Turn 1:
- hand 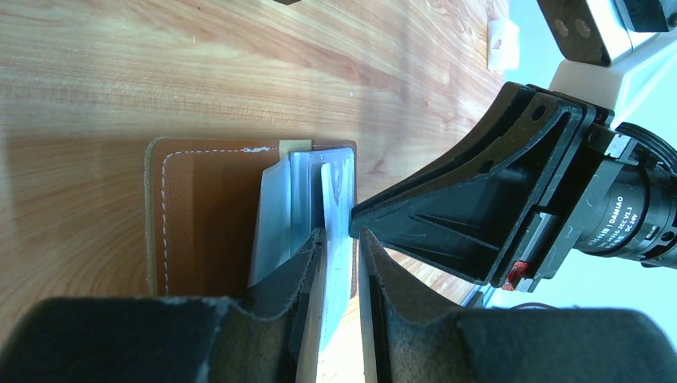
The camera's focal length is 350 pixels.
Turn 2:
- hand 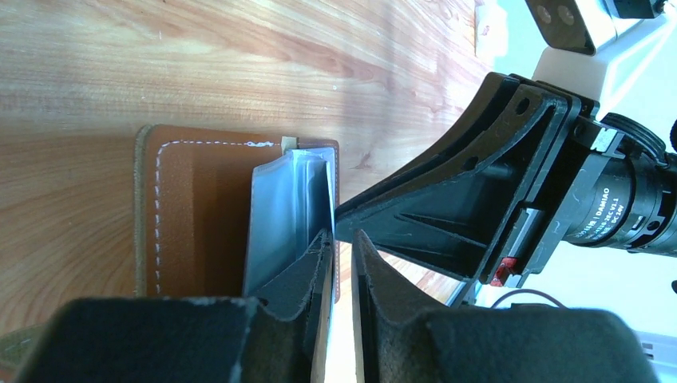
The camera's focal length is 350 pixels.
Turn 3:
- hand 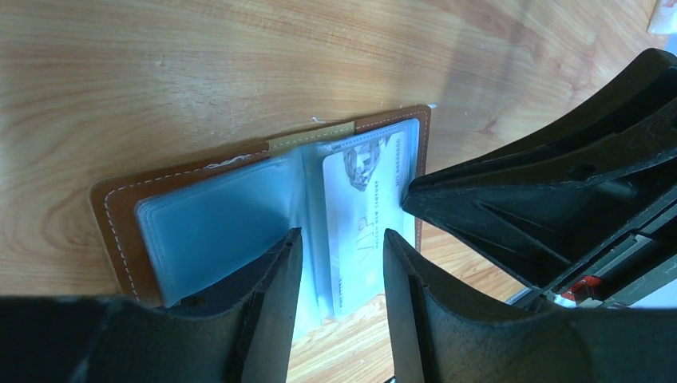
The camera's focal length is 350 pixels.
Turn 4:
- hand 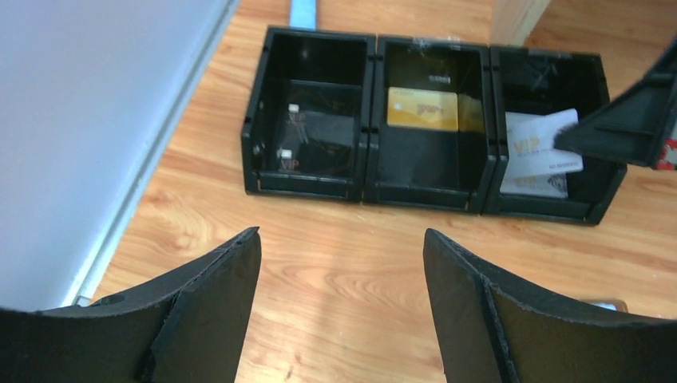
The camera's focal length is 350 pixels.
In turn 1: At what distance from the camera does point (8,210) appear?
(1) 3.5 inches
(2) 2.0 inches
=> 1
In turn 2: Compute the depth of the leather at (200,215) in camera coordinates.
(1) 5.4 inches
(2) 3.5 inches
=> 1
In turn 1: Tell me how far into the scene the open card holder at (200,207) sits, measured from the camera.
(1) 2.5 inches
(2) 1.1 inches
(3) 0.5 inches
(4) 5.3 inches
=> 4
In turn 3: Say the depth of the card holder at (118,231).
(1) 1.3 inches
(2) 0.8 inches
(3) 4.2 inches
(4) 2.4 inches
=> 3
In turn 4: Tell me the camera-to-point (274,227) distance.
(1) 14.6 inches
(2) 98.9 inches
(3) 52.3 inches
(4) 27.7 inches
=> 1
